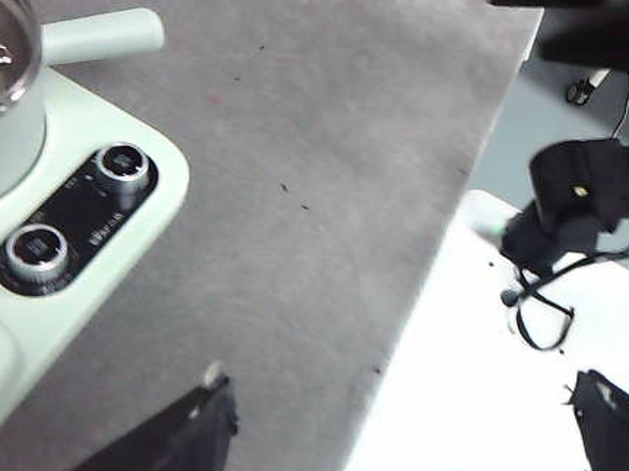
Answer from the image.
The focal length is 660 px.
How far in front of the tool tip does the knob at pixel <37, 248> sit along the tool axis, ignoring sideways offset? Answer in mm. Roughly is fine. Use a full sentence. The approach-axis offset between the TCP and the knob at pixel <37, 248> is 280 millimeters.
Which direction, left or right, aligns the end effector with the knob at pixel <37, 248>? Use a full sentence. Compared with the jaws, the knob at pixel <37, 248> is off to the left.
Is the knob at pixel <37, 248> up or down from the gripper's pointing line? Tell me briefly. It's down.
